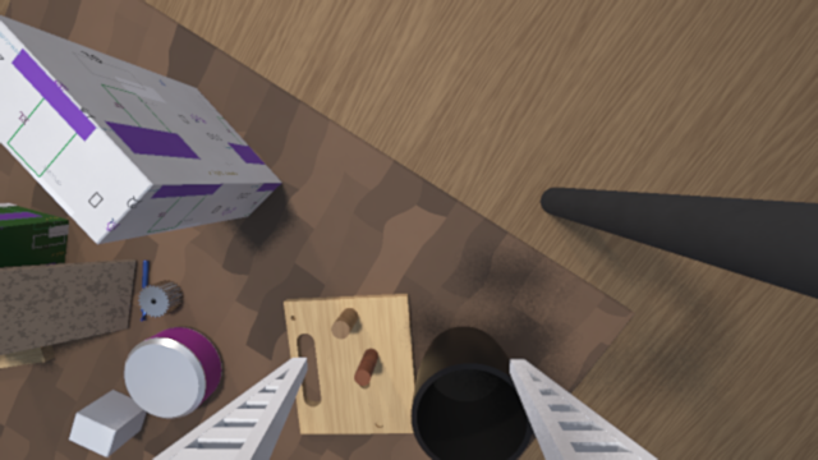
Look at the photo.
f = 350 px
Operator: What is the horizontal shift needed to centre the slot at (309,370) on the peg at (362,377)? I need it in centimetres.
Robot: 7
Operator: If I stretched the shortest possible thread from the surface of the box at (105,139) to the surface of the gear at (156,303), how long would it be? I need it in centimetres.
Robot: 11
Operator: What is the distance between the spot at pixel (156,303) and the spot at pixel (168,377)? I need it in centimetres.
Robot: 7
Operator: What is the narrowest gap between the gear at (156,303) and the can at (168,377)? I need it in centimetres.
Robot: 2
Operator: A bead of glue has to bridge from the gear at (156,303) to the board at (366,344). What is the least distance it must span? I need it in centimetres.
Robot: 11
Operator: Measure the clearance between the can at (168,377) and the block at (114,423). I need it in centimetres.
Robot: 3
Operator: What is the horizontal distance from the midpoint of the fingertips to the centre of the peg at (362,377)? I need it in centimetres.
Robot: 13
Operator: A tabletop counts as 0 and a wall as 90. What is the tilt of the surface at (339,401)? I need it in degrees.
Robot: 0
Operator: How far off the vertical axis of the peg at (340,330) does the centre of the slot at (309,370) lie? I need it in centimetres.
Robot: 7
